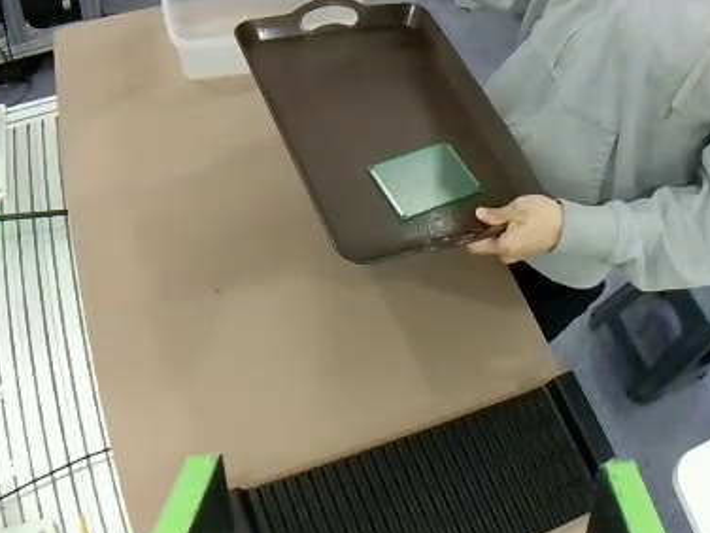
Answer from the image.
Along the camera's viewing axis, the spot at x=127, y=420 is 0.797 m out.
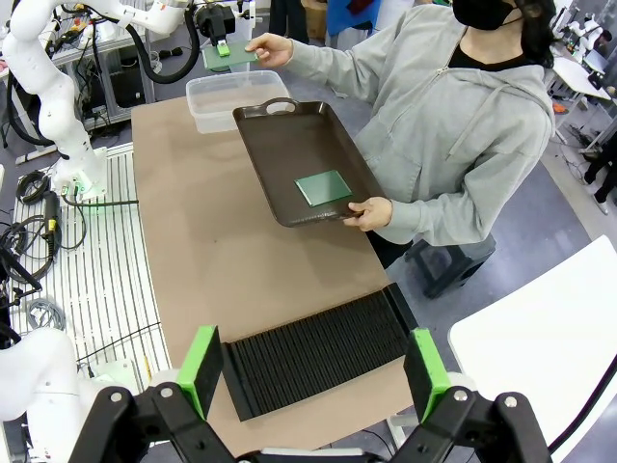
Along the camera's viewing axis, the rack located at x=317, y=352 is 0.770 m out.
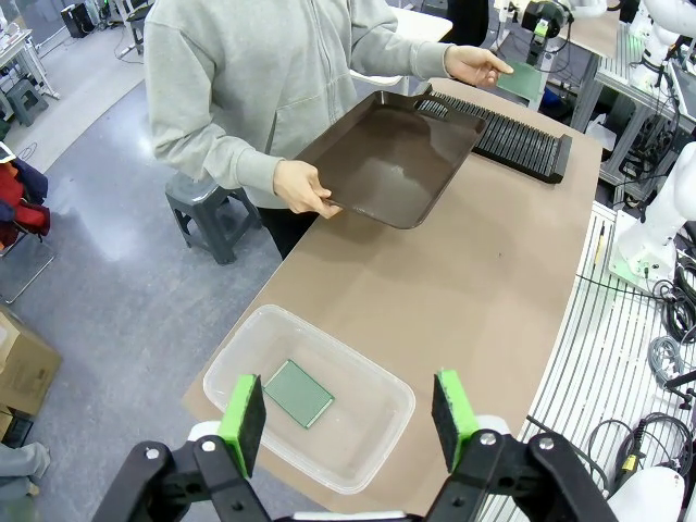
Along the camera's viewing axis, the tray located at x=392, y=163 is 0.749 m out.
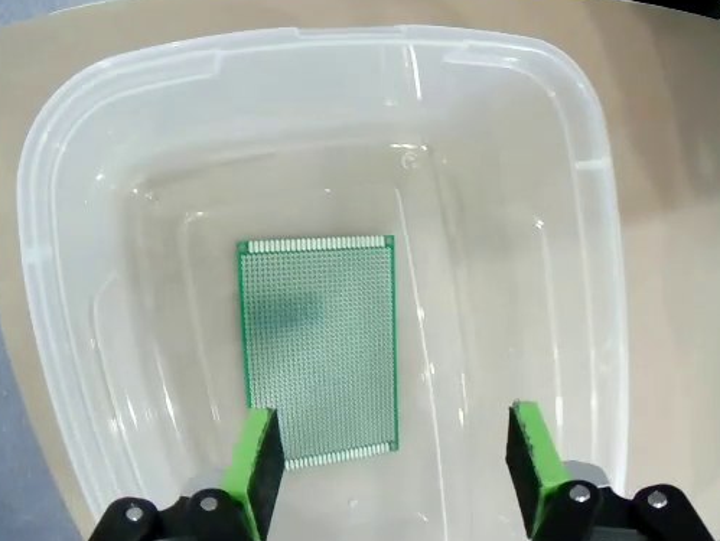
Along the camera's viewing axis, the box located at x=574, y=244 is 0.205 m out.
